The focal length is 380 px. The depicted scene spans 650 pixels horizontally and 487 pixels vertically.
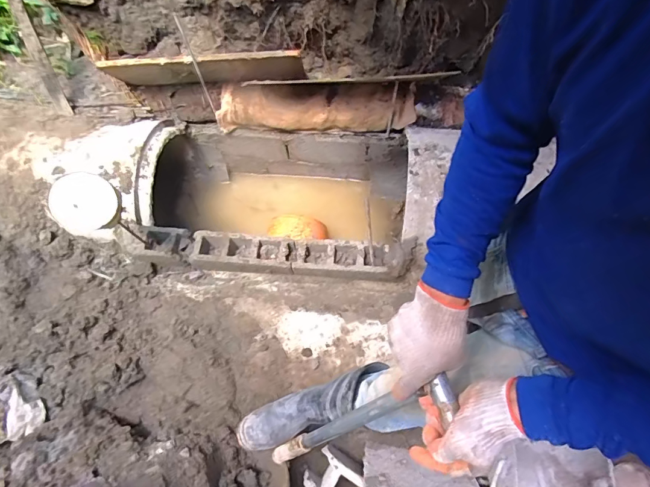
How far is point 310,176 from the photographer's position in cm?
214.2

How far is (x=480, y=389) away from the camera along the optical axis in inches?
18.23

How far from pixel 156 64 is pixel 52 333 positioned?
1053 millimetres

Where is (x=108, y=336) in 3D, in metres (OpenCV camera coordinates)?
(-0.758, 0.326, 1.338)

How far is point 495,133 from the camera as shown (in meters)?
0.412

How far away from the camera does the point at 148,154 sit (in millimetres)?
1570

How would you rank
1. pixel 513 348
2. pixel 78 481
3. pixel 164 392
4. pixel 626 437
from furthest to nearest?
1. pixel 164 392
2. pixel 78 481
3. pixel 513 348
4. pixel 626 437

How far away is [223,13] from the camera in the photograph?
5.359 feet

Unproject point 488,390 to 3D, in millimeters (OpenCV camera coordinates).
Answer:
(195, 175, 455)

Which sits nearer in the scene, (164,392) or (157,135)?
(164,392)

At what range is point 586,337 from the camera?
0.383m

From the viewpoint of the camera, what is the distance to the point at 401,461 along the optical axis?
111.7 centimetres

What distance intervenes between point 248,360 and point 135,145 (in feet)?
3.182

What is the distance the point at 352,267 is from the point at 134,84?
127.9cm

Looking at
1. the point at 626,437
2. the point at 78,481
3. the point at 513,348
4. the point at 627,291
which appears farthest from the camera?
the point at 78,481

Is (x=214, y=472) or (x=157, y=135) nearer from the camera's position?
(x=214, y=472)

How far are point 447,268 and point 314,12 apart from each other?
154.6 centimetres

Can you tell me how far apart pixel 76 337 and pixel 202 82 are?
3.703 ft

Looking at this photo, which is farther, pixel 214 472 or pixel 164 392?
pixel 164 392

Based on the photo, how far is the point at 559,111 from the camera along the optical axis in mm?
298

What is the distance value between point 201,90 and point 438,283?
61.94 inches

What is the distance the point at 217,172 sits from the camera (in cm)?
211.8

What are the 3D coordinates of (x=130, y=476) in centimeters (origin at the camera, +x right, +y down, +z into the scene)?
(-49.4, 59.2, 97.2)
